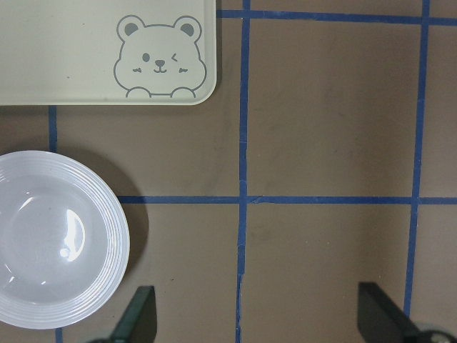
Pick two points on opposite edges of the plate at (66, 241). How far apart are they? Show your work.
Physical size ~ 21.4 cm
Opposite edges: (64, 156), (64, 325)
Apparent size = 325 - 156 = 169 px
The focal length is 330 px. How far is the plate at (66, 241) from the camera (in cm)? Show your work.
Depth = focal length * physical size / apparent size = 330 * 21.4 / 169 = 41.8 cm
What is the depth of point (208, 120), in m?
0.430
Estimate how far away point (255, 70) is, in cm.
42.7
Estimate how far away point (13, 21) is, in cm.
40.4
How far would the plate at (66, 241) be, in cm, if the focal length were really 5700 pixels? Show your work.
Depth = focal length * physical size / apparent size = 5700 * 21.4 / 169 = 721.8 cm
